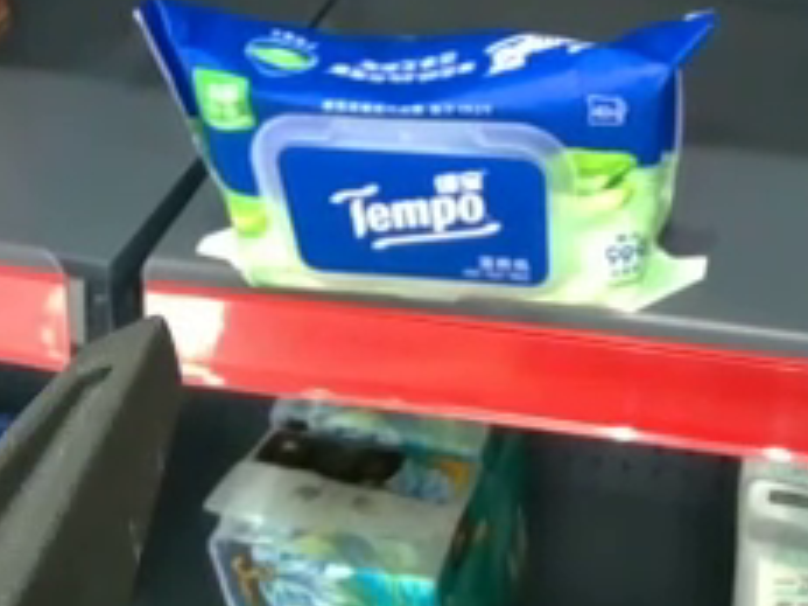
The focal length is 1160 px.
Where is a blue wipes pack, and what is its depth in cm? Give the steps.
Location: (442, 166)
Edges: (200, 146), (672, 161)
Size in pixels = sqrt((672 - 200)^2 + (161 - 146)^2) = 472 px
Real size ≈ 16.4 cm
Depth = focal length * real size / size in pixels = 1160 * 16.4 / 472 = 40.3 cm
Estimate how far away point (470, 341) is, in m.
0.429
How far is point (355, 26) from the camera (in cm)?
60.5
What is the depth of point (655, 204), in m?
0.406
